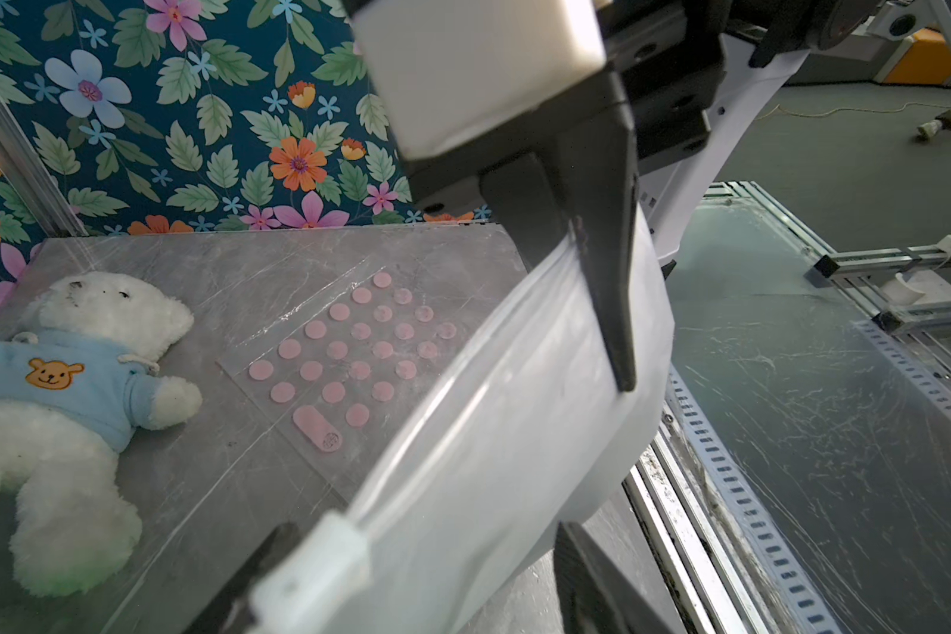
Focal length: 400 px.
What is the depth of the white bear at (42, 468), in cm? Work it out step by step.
Physical span ≈ 26.0 cm
Opposite edges: (42, 295), (42, 595)
Apparent span = 595 - 295 = 300 px
Distance from the camera = focal length · physical span / apparent span = 400 · 26.0 / 300 = 34.7 cm
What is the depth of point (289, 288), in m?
0.563
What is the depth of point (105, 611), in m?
0.325
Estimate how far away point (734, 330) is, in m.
0.575
